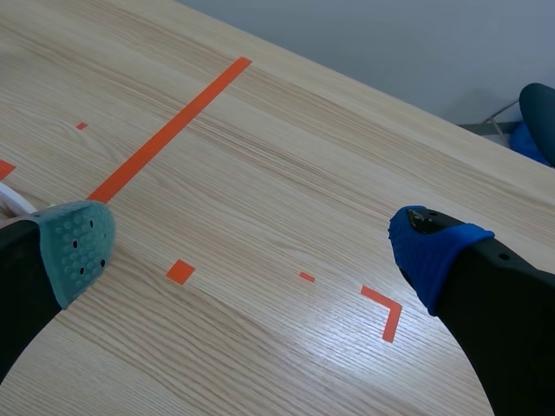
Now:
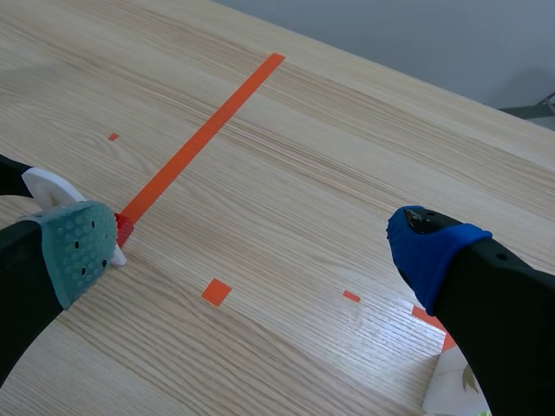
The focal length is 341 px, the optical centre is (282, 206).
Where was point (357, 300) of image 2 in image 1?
[312, 280]
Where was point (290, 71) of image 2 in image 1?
[257, 74]
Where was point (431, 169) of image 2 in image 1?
[382, 167]
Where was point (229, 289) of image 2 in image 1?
[192, 269]
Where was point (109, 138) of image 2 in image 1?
[78, 126]
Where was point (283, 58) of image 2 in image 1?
[250, 62]
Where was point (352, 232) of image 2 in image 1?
[309, 220]
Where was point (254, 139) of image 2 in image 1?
[220, 134]
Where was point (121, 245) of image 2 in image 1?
hidden
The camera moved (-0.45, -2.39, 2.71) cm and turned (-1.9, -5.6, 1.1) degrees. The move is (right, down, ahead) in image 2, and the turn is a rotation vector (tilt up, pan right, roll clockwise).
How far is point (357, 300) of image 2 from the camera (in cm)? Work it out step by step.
Same point in image 1: (312, 280)
Lens distortion: small
Corrected for the turn = (312, 280) rotated by (1.9, 5.6, -1.1) degrees = (347, 268)
Parallax in y = 268 − 300 = -32 px
Pixels from centre = 268 − 206 = 62 px
Depth = (focal length × move down − pixels from centre × move ahead) ÷ parallax = (341 × (-2.39) − 62 × 2.71) ÷ (-32) = (-814.99 − 168.02) ÷ (-32) = -983.01 ÷ (-32) = 30.7 cm
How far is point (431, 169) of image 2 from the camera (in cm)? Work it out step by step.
Same point in image 1: (382, 167)
Lens distortion: small
Corrected for the turn = (382, 167) rotated by (1.9, 5.6, -1.1) degrees = (419, 152)
Parallax in y = 152 − 169 = -17 px
Pixels from centre = 152 − 206 = -54 px
Depth = (focal length × move down − pixels from centre × move ahead) ÷ parallax = (341 × (-2.39) − (-54) × 2.71) ÷ (-17) = (-814.99 − (-146.34)) ÷ (-17) = -668.65 ÷ (-17) = 39.3 cm
